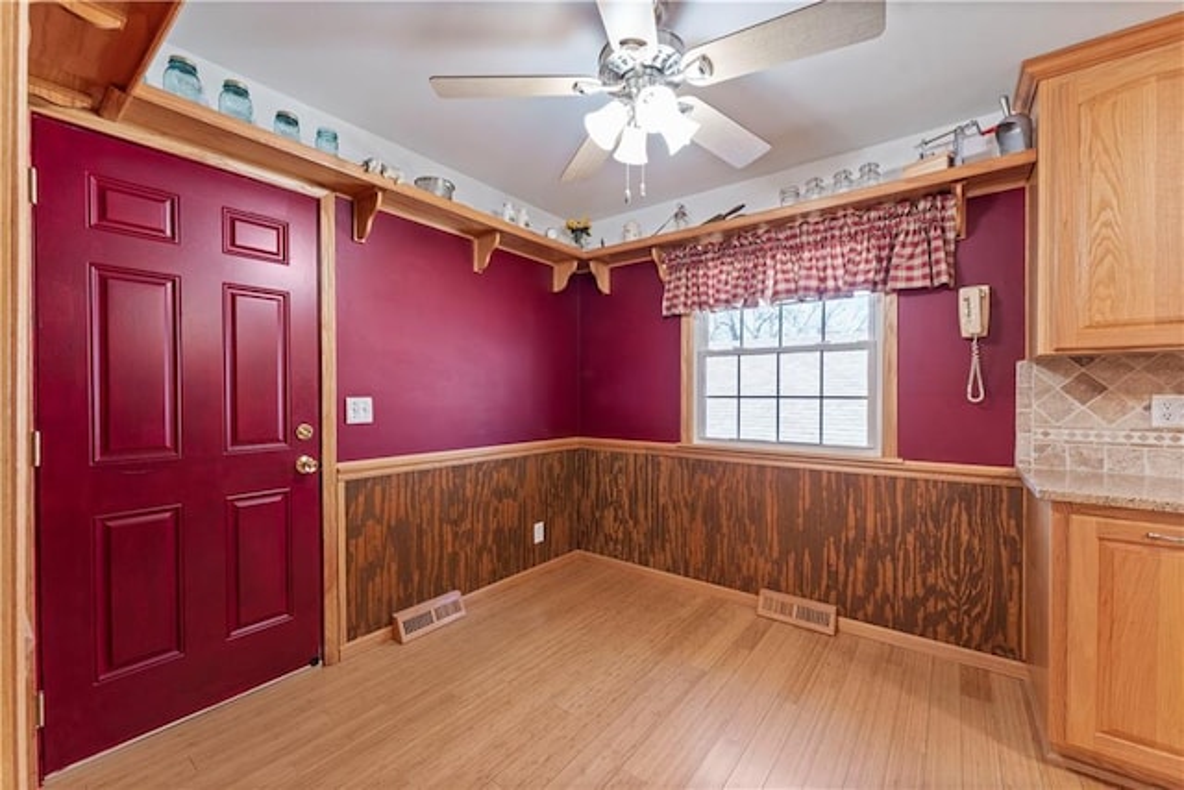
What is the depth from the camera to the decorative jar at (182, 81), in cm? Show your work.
Opposite edges: (182, 56), (182, 97)
Physical size parallel to the image plane ≈ 14.3 cm
Size in pixels = 97 - 56 = 41 px
Focal length ≈ 490 px
Distance from the camera = focal length × physical size / size in pixels = 490 × 14.3 / 41 = 170.9 cm
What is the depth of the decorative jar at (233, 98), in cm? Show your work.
Opposite edges: (235, 80), (235, 118)
Physical size parallel to the image plane ≈ 14.1 cm
Size in pixels = 118 - 80 = 38 px
Distance from the camera = focal length × physical size / size in pixels = 490 × 14.1 / 38 = 181.8 cm
